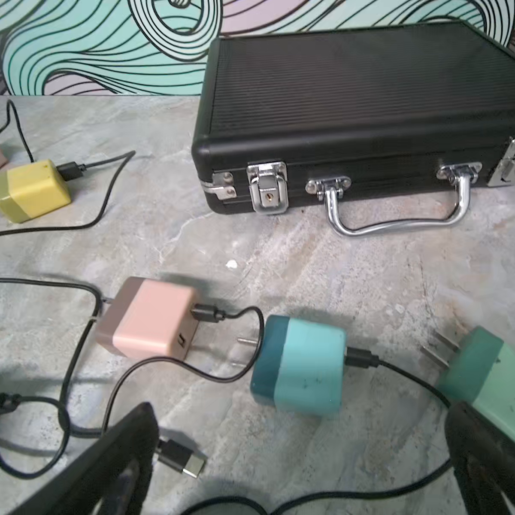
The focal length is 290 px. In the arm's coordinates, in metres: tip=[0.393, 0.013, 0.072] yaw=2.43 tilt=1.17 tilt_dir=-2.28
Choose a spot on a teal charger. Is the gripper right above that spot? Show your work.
Teal charger: pixel (300, 363)
Spot straight below the gripper: (295, 453)
Error right in the picture ≈ 0.002 m
Error up in the picture ≈ 0.032 m
Picture right, in the arm's axes = (cos(yaw), sin(yaw)) = (cos(2.43), sin(2.43)) = (-0.757, 0.653)
Picture up, in the arm's axes = (-sin(yaw), cos(yaw)) = (-0.653, -0.757)
Move = error right · picture right + error up · picture up = 0.002 · (-0.757, 0.653) + 0.032 · (-0.653, -0.757) = (-0.022, -0.023) m
Target = tip + move = (0.393, 0.013) + (-0.022, -0.023) = (0.371, -0.010) m
Distance to move = √((-0.022)² + (-0.023)²) = 0.032 m
Lined up (within 0.02 m)? 0.032 ≥ 0.02, so no
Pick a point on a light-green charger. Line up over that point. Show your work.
Light-green charger: pixel (489, 378)
Spot straight below the gripper: (295, 453)
Error right in the picture ≈ 0.093 m
Error up in the picture ≈ 0.026 m
Picture right, in the arm's axes = (cos(yaw), sin(yaw)) = (cos(2.43), sin(2.43)) = (-0.757, 0.653)
Picture up, in the arm's axes = (-sin(yaw), cos(yaw)) = (-0.653, -0.757)
Move = error right · picture right + error up · picture up = 0.093 · (-0.757, 0.653) + 0.026 · (-0.653, -0.757) = (-0.087, 0.041) m
Target = tip + move = (0.393, 0.013) + (-0.087, 0.041) = (0.306, 0.054) m
Distance to move = √((-0.087)² + 0.041²) = 0.096 m
Lined up before the move (within 0.02 m)? 0.096 ≥ 0.02, so no
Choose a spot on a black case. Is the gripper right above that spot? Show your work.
Black case: pixel (374, 106)
Spot straight below the gripper: (295, 453)
Error right in the picture ≈ 0.059 m
Error up in the picture ≈ 0.204 m
Picture right, in the arm's axes = (cos(yaw), sin(yaw)) = (cos(2.43), sin(2.43)) = (-0.757, 0.653)
Picture up, in the arm's axes = (-sin(yaw), cos(yaw)) = (-0.653, -0.757)
Move = error right · picture right + error up · picture up = 0.059 · (-0.757, 0.653) + 0.204 · (-0.653, -0.757) = (-0.178, -0.116) m
Target = tip + move = (0.393, 0.013) + (-0.178, -0.116) = (0.215, -0.103) m
Distance to move = √((-0.178)² + (-0.116)²) = 0.212 m
Lined up (within 0.02 m)? 0.212 ≥ 0.02, so no
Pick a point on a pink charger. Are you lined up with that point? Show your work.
Pink charger: pixel (148, 324)
Spot straight below the gripper: (295, 453)
Error right in the picture ≈ -0.083 m
Error up in the picture ≈ 0.053 m
Picture right, in the arm's axes = (cos(yaw), sin(yaw)) = (cos(2.43), sin(2.43)) = (-0.757, 0.653)
Picture up, in the arm's axes = (-sin(yaw), cos(yaw)) = (-0.653, -0.757)
Move = error right · picture right + error up · picture up = -0.083 · (-0.757, 0.653) + 0.053 · (-0.653, -0.757) = (0.028, -0.094) m
Target = tip + move = (0.393, 0.013) + (0.028, -0.094) = (0.421, -0.081) m
Distance to move = √(0.028² + (-0.094)²) = 0.098 m
Lined up (within 0.02 m)? 0.098 ≥ 0.02, so no
